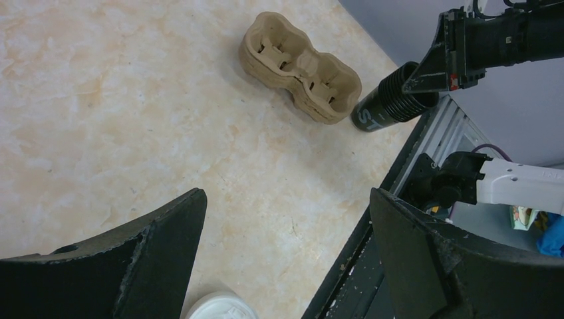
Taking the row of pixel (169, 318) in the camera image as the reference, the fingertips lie above it.
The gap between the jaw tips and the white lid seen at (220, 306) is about 27 cm.
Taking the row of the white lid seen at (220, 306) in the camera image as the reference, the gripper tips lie above it.
